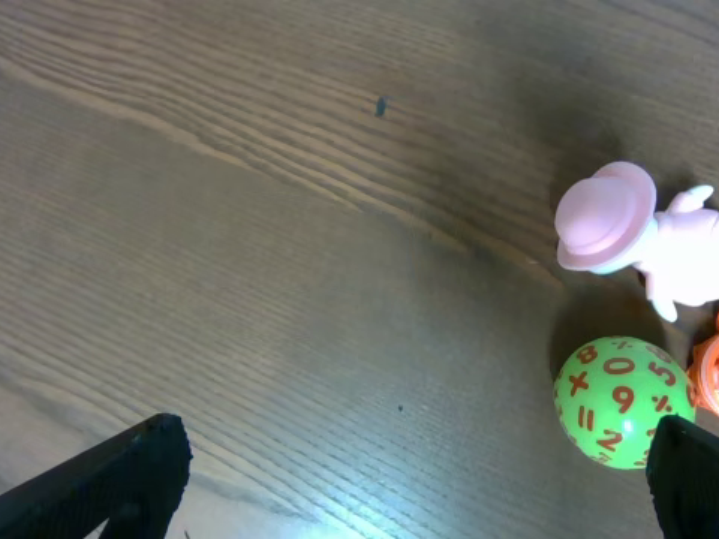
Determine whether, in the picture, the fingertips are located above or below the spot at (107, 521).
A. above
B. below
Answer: A.
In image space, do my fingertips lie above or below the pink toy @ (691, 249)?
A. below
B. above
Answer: A.
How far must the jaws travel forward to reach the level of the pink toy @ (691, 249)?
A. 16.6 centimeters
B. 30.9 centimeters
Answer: A.
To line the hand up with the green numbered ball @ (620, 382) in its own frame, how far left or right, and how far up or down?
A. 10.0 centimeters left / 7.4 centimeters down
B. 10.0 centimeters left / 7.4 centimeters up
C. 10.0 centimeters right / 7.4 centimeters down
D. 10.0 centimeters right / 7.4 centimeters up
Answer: C.
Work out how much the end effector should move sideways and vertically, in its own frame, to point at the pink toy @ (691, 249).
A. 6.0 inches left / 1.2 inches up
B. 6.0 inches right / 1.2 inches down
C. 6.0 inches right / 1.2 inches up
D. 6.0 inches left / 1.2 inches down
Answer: B.
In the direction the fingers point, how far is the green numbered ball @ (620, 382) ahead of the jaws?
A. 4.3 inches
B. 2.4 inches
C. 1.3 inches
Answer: A.
